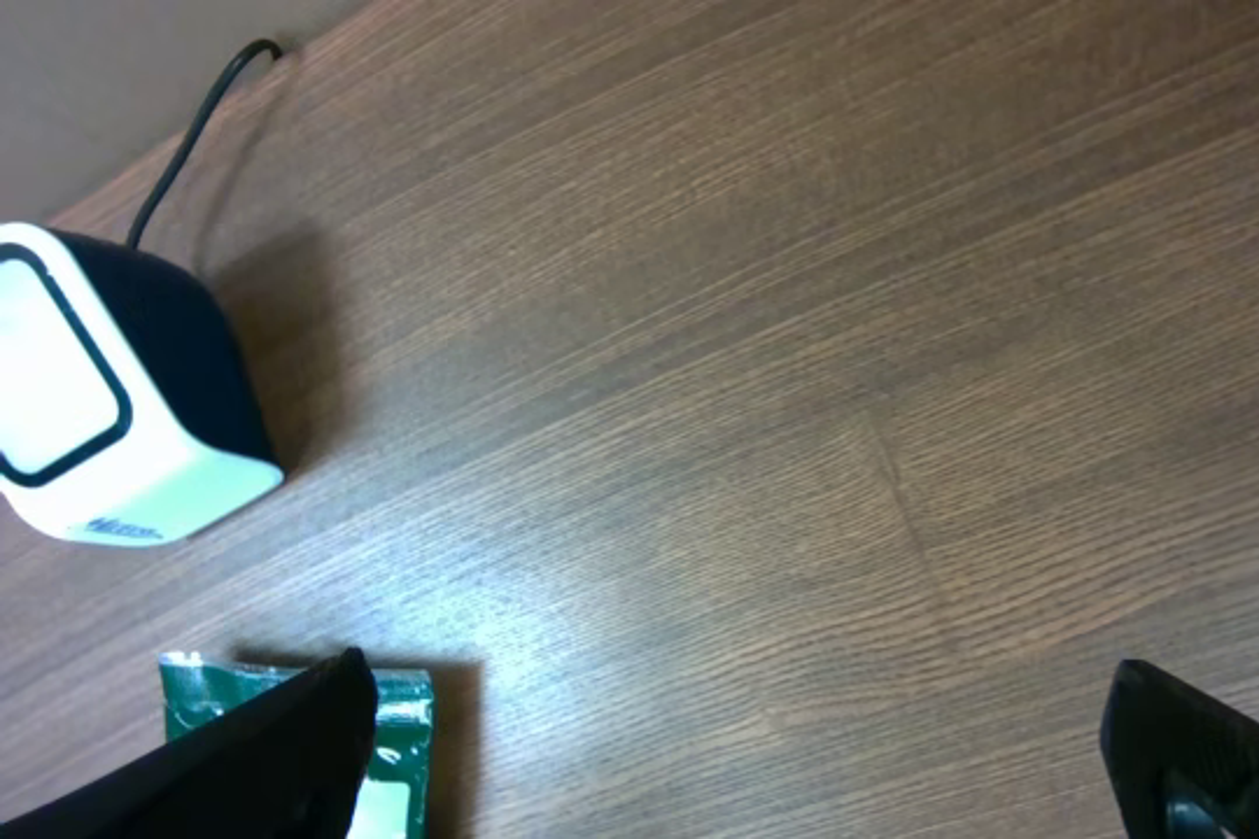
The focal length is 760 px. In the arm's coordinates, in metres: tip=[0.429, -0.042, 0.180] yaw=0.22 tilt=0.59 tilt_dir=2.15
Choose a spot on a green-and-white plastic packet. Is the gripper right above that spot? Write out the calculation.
Green-and-white plastic packet: at (210, 686)
Where the gripper would land: (860, 573)
Error right in the image: about -0.281 m
Error up in the image: about -0.054 m
Image right, in the arm's axes = (cos(yaw), sin(yaw)) = (cos(0.22), sin(0.22)) = (0.976, 0.218)
Image up, in the arm's axes = (-sin(yaw), cos(yaw)) = (-0.218, 0.976)
Move = error right * image right + error up * image up = -0.281 * (0.976, 0.218) + (-0.054) * (-0.218, 0.976) = (-0.262, -0.114) m
Target = tip + move = (0.429, -0.042) + (-0.262, -0.114) = (0.167, -0.156) m
Distance to move = sqrt((-0.262)^2 + (-0.114)^2) = 0.286 m
Lined up (within 0.02 m)? 0.286 >= 0.02, so no
